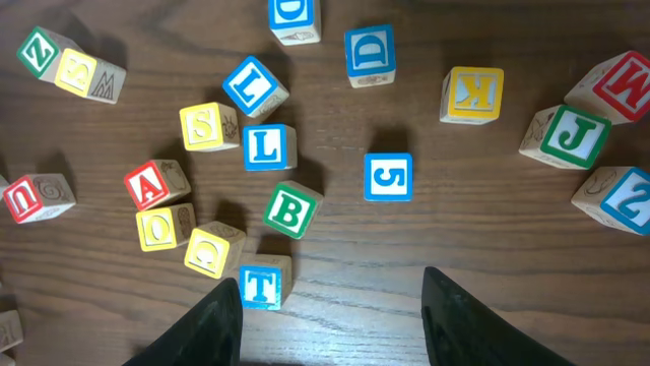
Estimate depth: the spot at x=601, y=322.
a: 9.4 cm
b: 21.9 cm
c: 14.4 cm
b

How far is it from the spot at x=160, y=349 over to the spot at x=112, y=326?
a: 58.3 cm
b: 29.0 cm
c: 41.1 cm
d: 82.7 cm
b

When you look at this picture and think about how far things are from the camera, which would you say is nearer, the spot at x=326, y=168 or the spot at x=112, y=326?
a: the spot at x=112, y=326
b: the spot at x=326, y=168
b

